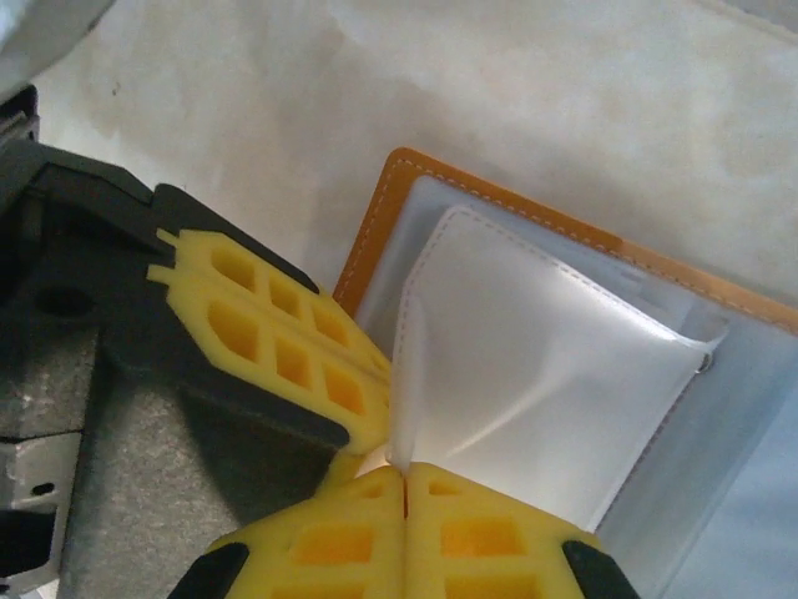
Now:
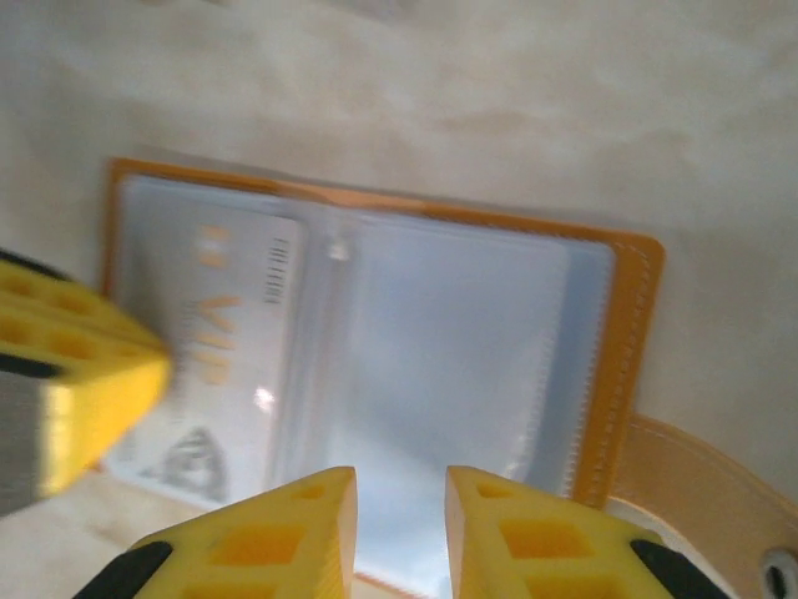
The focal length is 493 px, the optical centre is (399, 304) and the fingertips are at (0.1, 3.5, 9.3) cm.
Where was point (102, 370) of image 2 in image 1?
[372, 431]
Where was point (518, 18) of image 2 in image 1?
out of view
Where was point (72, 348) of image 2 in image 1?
[344, 393]
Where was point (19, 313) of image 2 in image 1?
[292, 337]
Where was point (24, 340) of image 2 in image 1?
[303, 377]
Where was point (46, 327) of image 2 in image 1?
[317, 358]
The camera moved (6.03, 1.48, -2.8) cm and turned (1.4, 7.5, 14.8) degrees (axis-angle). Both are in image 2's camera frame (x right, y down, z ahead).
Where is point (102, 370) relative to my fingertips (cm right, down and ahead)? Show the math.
Match in image 1: (372, 431)
Lens distortion: small
With the camera's turn undone = (372, 431) rotated by (-1.4, -7.5, -14.8) degrees = (343, 456)
Parallax in x = 343 - 102 = 241 px
Pixels from centre = 343 - 399 = -56 px
Depth = (focal length * move right - pixels from centre * move ahead) / parallax = (493 * 6.03 - (-56) * (-2.8)) / 241 = (2972.79 - 156.8) / 241 = 2815.99 / 241 = 11.7 cm
Right of the camera = (x - centre x) * depth / focal length = (102 - 399) * 11.7 / 493 = -7.0 cm
Down from the camera = (y - centre y) * depth / focal length = (370 - 304) * 11.7 / 493 = 1.6 cm
From the fingertips = (right, down, depth) - fingertips = (-7.0, 1.6, 11.7) - (0.1, 3.5, 9.3) = (-7.1, -1.9, 2.4) cm
If I closed now, would that point be between the fingertips? no
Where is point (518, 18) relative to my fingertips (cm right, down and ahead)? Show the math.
Match in image 1: out of view, so can't triangulate
Estimated depth ~ 12.1 cm
Right of the camera = (x - centre x) * depth / focal length = (518 - 399) * 12.1 / 493 = 2.9 cm
Down from the camera = (y - centre y) * depth / focal length = (18 - 304) * 12.1 / 493 = -7.0 cm
From the fingertips = (right, down, depth) - fingertips = (2.9, -7.0, 12.1) - (0.1, 3.5, 9.3) = (2.8, -10.5, 2.8) cm
If I closed now, would that point be between the fingertips? no
